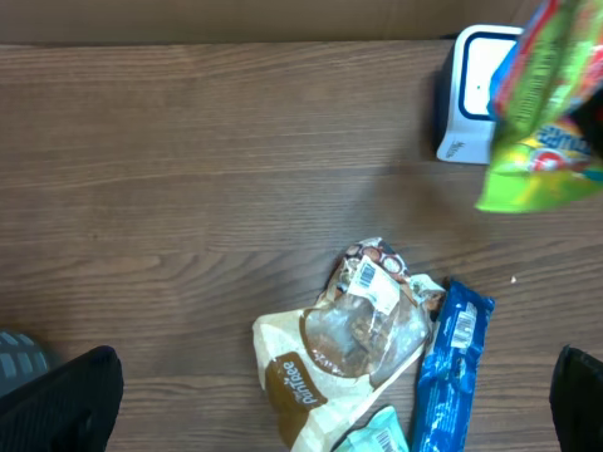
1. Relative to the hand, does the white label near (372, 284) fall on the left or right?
Right
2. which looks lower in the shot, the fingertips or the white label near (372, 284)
The fingertips
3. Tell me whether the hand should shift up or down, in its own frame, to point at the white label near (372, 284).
Down
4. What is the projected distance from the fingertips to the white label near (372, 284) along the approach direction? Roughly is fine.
269 mm
